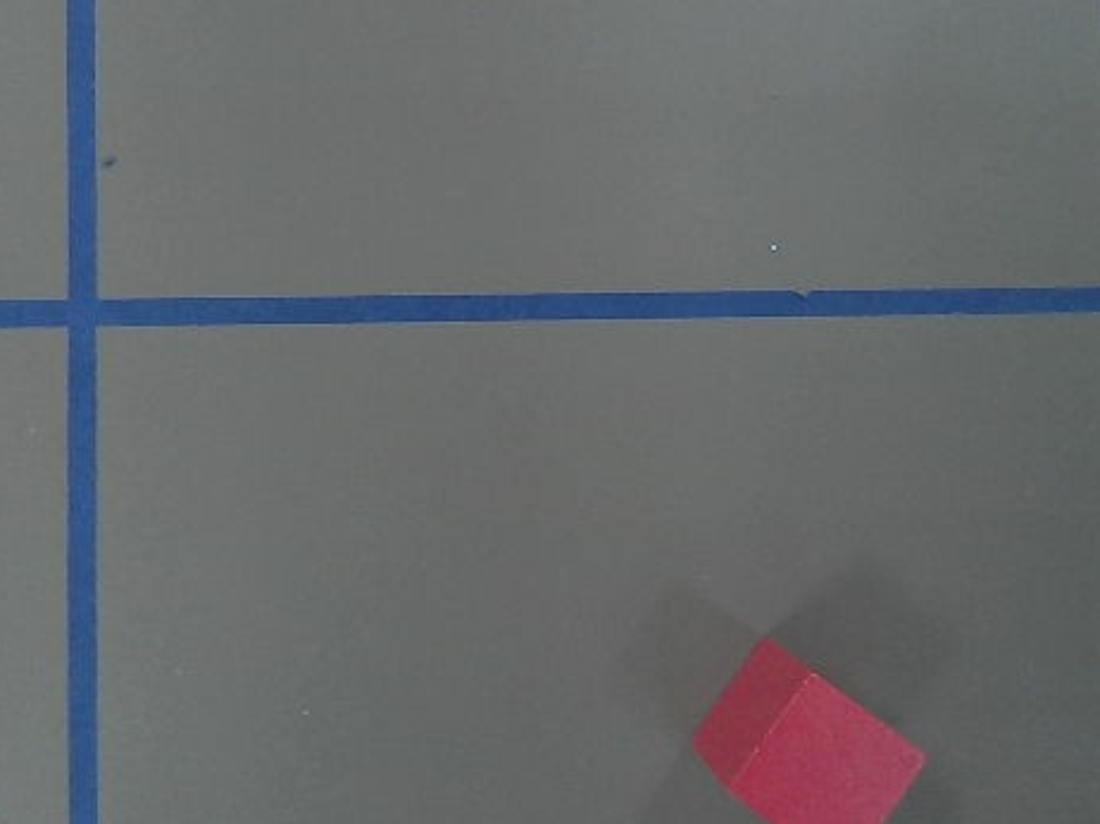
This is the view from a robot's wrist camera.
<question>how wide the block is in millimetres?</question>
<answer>47 millimetres</answer>
